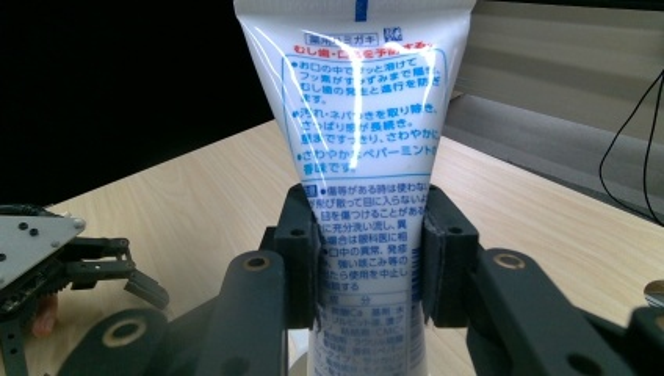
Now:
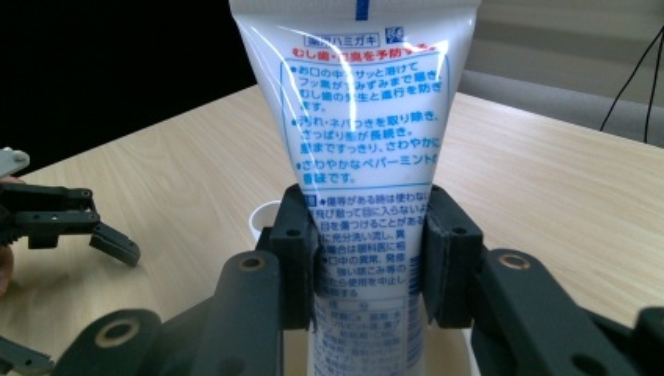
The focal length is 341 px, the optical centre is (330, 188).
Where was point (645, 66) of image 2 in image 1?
[646, 104]
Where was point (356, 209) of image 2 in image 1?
moved
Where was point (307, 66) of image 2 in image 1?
moved
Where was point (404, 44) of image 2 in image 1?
moved
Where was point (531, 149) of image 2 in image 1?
[526, 212]
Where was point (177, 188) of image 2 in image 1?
[199, 230]
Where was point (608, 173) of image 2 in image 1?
[593, 242]
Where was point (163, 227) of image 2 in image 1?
[187, 271]
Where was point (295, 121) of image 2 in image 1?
moved
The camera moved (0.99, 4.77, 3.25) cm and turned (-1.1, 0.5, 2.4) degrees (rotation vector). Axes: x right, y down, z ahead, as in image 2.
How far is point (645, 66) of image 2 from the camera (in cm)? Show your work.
Match in image 1: (646, 104)
Lens distortion: small
Corrected for the turn = (646, 104) rotated by (1.1, -0.5, -2.4) degrees = (638, 85)
Parallax in y = 85 - 66 = 19 px
Pixels from centre = 85 - 188 = -103 px
Depth = (focal length × move down - pixels from centre × move ahead) / parallax = (341 × 4.77 - (-103) × 3.25) / 19 = (1626.57 - (-334.75)) / 19 = 1961.32 / 19 = 103.2 cm
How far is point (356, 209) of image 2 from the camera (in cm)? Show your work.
Match in image 1: it moved, so can't triangulate
Estimated depth ≈ 8.4 cm
